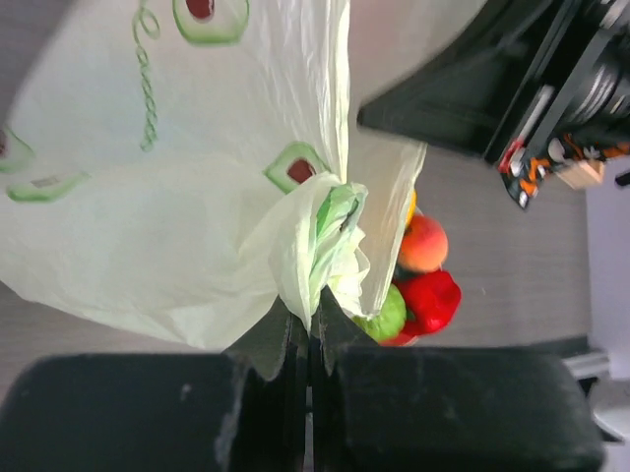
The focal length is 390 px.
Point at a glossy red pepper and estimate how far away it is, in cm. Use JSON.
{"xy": [431, 295], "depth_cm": 46.5}
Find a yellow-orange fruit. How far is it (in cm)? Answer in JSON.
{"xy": [423, 253], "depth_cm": 47.6}
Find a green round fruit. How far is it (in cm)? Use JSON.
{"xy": [386, 326], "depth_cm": 42.8}
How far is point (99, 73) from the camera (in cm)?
36.1
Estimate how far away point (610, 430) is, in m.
0.50
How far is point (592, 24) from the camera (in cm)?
19.0
